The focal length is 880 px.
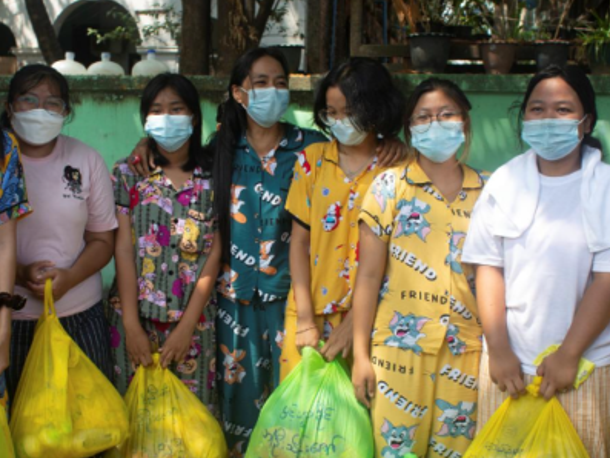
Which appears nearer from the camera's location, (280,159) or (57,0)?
(280,159)

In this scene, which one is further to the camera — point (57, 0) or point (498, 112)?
point (57, 0)

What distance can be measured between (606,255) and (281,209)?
4.04ft

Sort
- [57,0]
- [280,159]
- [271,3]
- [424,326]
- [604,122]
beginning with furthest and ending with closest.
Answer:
[57,0] → [271,3] → [604,122] → [280,159] → [424,326]

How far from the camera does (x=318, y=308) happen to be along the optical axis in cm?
321

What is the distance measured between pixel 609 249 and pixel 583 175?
0.25 m

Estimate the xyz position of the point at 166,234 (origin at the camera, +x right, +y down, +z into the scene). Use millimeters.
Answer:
(-525, 21, 3334)

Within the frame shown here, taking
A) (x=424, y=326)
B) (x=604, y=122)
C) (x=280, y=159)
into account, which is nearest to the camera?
(x=424, y=326)

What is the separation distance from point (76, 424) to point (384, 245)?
1199mm

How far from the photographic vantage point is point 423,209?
290 cm

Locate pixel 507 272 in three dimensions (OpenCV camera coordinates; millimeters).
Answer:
(622, 135, 2719)

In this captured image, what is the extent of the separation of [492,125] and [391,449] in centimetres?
194

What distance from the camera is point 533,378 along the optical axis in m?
2.64

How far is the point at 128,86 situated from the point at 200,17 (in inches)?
47.2

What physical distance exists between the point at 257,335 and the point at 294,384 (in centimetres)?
43

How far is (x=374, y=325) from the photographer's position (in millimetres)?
2981

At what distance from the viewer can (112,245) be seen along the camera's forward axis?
3.33 metres

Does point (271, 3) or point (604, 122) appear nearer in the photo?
point (604, 122)

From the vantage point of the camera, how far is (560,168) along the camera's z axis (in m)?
2.78

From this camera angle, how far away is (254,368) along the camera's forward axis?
3.40 meters

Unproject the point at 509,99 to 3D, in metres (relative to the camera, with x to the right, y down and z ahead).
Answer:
(0.97, -0.62, 4.24)

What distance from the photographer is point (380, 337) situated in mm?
2925

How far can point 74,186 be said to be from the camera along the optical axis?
10.5 ft
